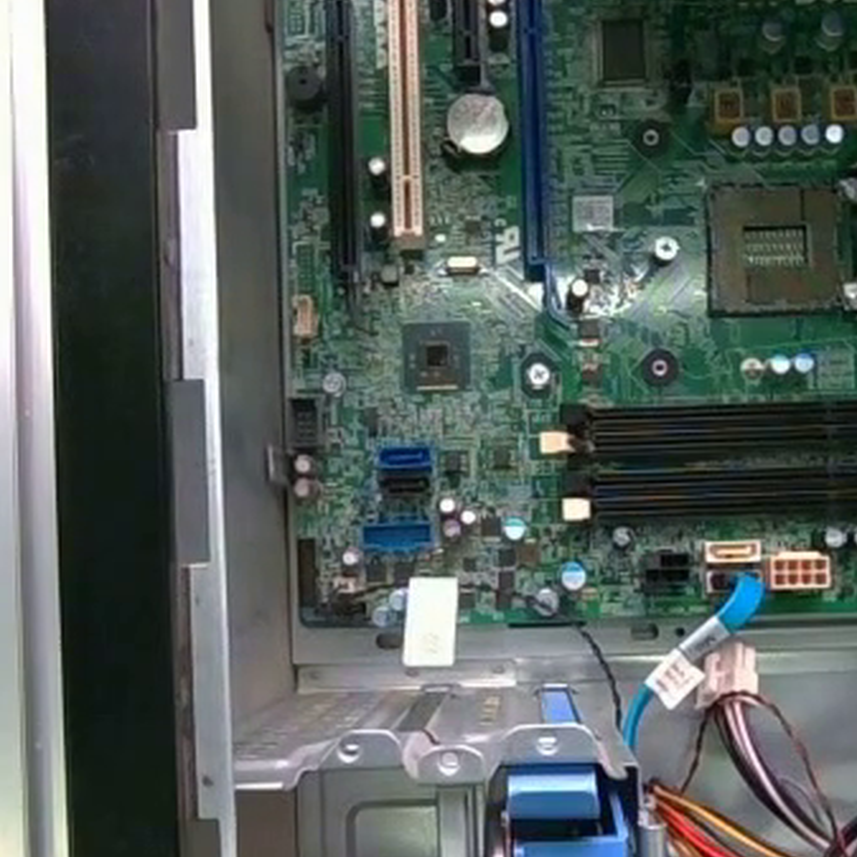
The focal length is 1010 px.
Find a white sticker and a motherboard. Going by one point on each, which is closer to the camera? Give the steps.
White sticker: at (431, 603), depth ~ 26.7 cm
Motherboard: at (593, 375), depth ~ 32.2 cm
Comparison: 26.7 < 32.2
Closer to the camera: white sticker
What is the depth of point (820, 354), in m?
0.323
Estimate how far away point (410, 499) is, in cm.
32.2
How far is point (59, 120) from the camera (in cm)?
16.9
